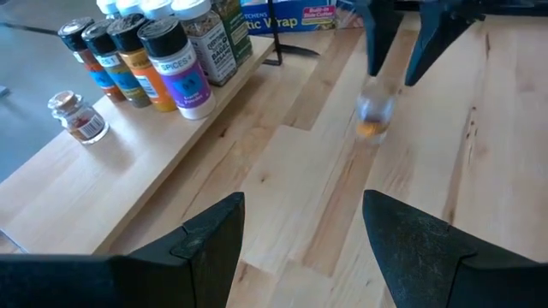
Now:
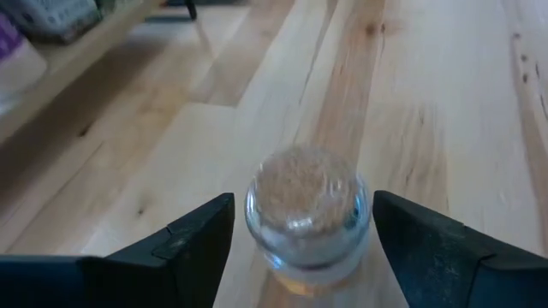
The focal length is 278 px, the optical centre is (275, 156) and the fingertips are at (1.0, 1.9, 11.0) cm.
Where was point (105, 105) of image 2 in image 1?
[232, 119]
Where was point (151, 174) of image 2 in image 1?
[265, 162]
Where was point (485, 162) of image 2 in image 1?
[433, 176]
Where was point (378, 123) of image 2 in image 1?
[385, 150]
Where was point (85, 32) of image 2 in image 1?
[229, 79]
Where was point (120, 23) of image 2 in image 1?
[246, 74]
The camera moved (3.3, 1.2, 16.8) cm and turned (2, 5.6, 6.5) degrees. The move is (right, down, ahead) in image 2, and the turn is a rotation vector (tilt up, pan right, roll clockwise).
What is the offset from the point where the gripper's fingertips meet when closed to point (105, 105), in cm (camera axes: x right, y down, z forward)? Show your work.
In image 1: (232, 119)
Lens distortion: small
Corrected for the turn = (232, 119) rotated by (-2, -5.6, -6.5) degrees = (200, 135)
Parallax in x = 200 − 105 = 95 px
Pixels from centre = 200 − 275 = -75 px
Depth = (focal length × move right − pixels from centre × move ahead) / parallax = (278 × 3.3 − (-75) × 16.8) / 95 = (917.4 − (-1260)) / 95 = 2177.4 / 95 = 22.9 cm
Right of the camera ≈ -14.2 cm
Down from the camera ≈ -4.2 cm
From the fingertips = (right, down, depth) − fingertips = (-14.2, -4.2, 22.9) − (1.0, 1.9, 11.0) = (-15.2, -6.1, 11.9) cm
Is that point where the fingertips would close? no
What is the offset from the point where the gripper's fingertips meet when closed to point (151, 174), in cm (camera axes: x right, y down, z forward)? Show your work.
In image 1: (265, 162)
Lens distortion: small
Corrected for the turn = (265, 162) rotated by (-2, -5.6, -6.5) degrees = (239, 174)
Parallax in x = 239 − 151 = 88 px
Pixels from centre = 239 − 275 = -36 px
Depth = (focal length × move right − pixels from centre × move ahead) / parallax = (278 × 3.3 − (-36) × 16.8) / 88 = (917.4 − (-604.8)) / 88 = 1522.2 / 88 = 17.3 cm
Right of the camera = (x − centre x) × depth / focal length = (151 − 275) × 17.3 / 278 = -7.7 cm
Down from the camera = (y − centre y) × depth / focal length = (174 − 156) × 17.3 / 278 = 1.1 cm
From the fingertips = (right, down, depth) − fingertips = (-7.7, 1.1, 17.3) − (1.0, 1.9, 11.0) = (-8.7, -0.8, 6.3) cm
Is that point where the fingertips would close? no
